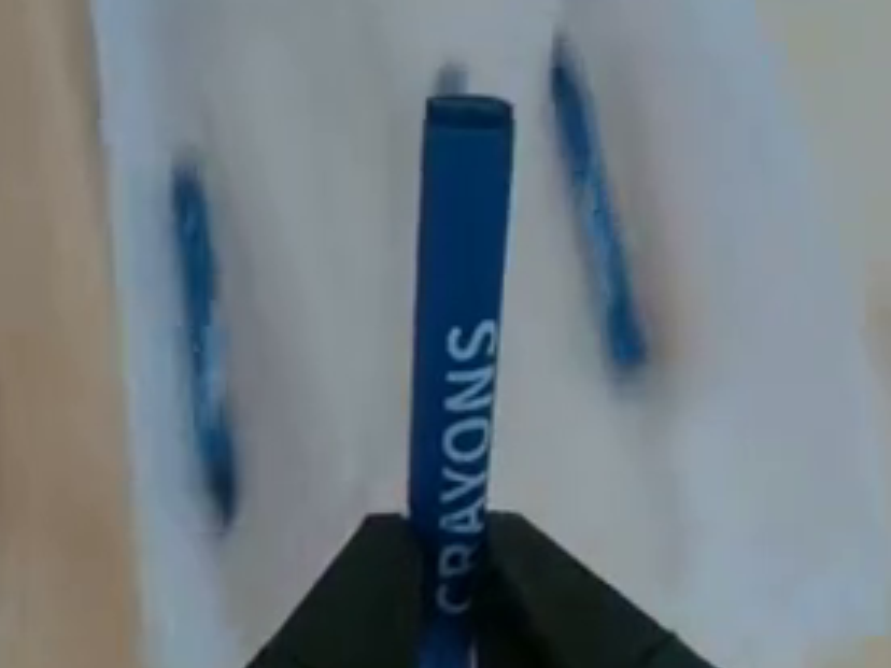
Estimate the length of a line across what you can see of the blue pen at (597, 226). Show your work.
True span ≈ 8.8 cm
Edges: (555, 44), (632, 371)
Span in pixels = sqrt((632 - 555)^2 + (371 - 44)^2) = 336 px
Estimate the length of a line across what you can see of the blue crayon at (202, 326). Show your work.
True span ≈ 8.9 cm
Edges: (186, 159), (222, 525)
Span in pixels = sqrt((222 - 186)^2 + (525 - 159)^2) = 368 px
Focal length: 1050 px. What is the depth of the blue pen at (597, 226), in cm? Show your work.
Distance = focal length * true span / span in pixels = 1050 * 8.8 / 336 = 27.5 cm
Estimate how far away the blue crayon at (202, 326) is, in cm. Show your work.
Distance = focal length * true span / span in pixels = 1050 * 8.9 / 368 = 25.4 cm
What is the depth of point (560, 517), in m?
0.242
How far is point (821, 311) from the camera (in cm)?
25.7
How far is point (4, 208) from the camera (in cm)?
25.5
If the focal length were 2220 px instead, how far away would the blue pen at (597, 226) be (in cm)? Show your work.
Distance = focal length * true span / span in pixels = 2220 * 8.8 / 336 = 58.1 cm
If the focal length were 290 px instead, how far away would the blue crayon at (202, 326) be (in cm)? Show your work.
Distance = focal length * true span / span in pixels = 290 * 8.9 / 368 = 7.0 cm
